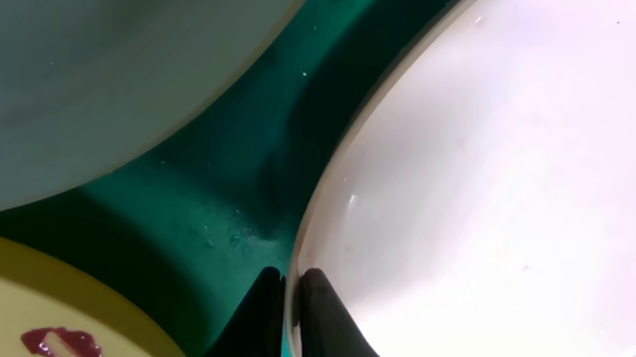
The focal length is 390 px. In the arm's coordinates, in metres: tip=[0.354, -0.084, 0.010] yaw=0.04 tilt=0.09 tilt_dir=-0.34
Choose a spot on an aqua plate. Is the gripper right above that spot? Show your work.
Aqua plate: pixel (74, 39)
Spot straight below the gripper: (285, 252)
Error right in the image ≈ -0.041 m
Error up in the image ≈ 0.057 m
Image right, in the arm's axes = (cos(yaw), sin(yaw)) = (cos(0.04), sin(0.04)) = (0.999, 0.040)
Image up, in the arm's axes = (-sin(yaw), cos(yaw)) = (-0.040, 0.999)
Move = error right × image right + error up × image up = -0.041 × (0.999, 0.040) + 0.057 × (-0.040, 0.999) = (-0.043, 0.055) m
Target = tip + move = (0.354, -0.084) + (-0.043, 0.055) = (0.311, -0.029) m
Length of the move = √((-0.043)² + 0.055²) = 0.070 m
Lined up (within 0.02 m)? 0.070 ≥ 0.02, so no
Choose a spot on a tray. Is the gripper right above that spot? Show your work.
Tray: pixel (231, 191)
Spot straight below the gripper: (285, 252)
Error right in the image ≈ -0.013 m
Error up in the image ≈ 0.019 m
Image right, in the arm's axes = (cos(yaw), sin(yaw)) = (cos(0.04), sin(0.04)) = (0.999, 0.040)
Image up, in the arm's axes = (-sin(yaw), cos(yaw)) = (-0.040, 0.999)
Move = error right × image right + error up × image up = -0.013 × (0.999, 0.040) + 0.019 × (-0.040, 0.999) = (-0.014, 0.018) m
Target = tip + move = (0.354, -0.084) + (-0.014, 0.018) = (0.340, -0.066) m
Length of the move = √((-0.014)² + 0.018²) = 0.023 m
Lined up (within 0.02 m)? 0.023 ≥ 0.02, so no
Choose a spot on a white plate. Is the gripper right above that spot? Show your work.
White plate: pixel (509, 159)
Spot straight below the gripper: (285, 252)
Error right in the image ≈ 0.059 m
Error up in the image ≈ 0.024 m
Image right, in the arm's axes = (cos(yaw), sin(yaw)) = (cos(0.04), sin(0.04)) = (0.999, 0.040)
Image up, in the arm's axes = (-sin(yaw), cos(yaw)) = (-0.040, 0.999)
Move = error right × image right + error up × image up = 0.059 × (0.999, 0.040) + 0.024 × (-0.040, 0.999) = (0.058, 0.026) m
Target = tip + move = (0.354, -0.084) + (0.058, 0.026) = (0.412, -0.058) m
Length of the move = √(0.058² + 0.026²) = 0.064 m
Lined up (within 0.02 m)? 0.064 ≥ 0.02, so no
